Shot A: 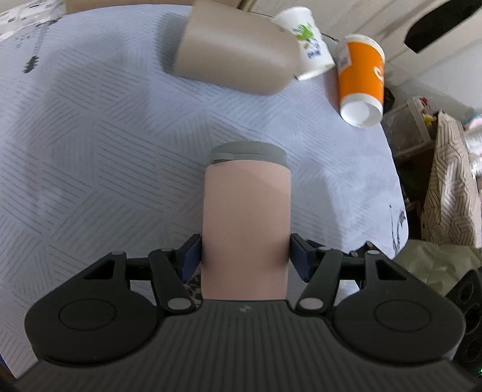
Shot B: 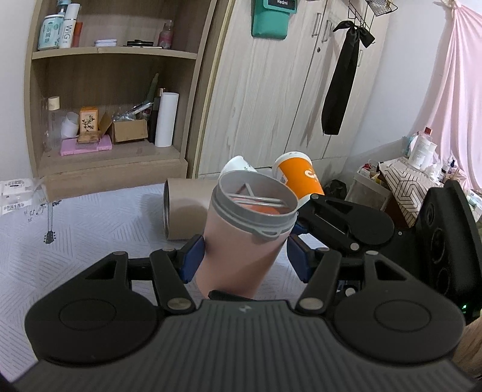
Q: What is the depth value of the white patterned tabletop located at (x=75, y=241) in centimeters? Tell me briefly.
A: About 21.1 cm from the camera.
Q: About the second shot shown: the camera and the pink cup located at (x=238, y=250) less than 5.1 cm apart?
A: No.
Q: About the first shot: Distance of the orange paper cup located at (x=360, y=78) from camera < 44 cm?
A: Yes.
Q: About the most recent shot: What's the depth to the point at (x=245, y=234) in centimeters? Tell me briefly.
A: It's roughly 11.9 cm from the lens.
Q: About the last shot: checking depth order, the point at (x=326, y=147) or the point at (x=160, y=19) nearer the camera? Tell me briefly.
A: The point at (x=160, y=19) is nearer.
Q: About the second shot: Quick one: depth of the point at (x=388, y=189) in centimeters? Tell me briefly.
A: About 90.5 cm from the camera.
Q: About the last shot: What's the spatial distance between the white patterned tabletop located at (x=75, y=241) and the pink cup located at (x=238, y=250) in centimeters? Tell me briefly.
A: Looks like 22.1 cm.
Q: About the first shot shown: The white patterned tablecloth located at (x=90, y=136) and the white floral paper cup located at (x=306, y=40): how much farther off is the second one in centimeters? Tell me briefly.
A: It's 6.4 cm farther away.
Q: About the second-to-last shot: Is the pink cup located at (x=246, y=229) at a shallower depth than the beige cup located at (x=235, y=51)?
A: Yes.
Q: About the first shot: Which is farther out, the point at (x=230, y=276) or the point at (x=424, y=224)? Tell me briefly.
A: The point at (x=424, y=224), I'd say.
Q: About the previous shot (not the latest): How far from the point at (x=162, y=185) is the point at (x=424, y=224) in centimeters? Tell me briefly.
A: Just about 79.7 cm.
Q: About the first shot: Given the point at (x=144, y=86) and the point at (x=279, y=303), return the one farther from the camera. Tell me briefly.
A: It's the point at (x=144, y=86).
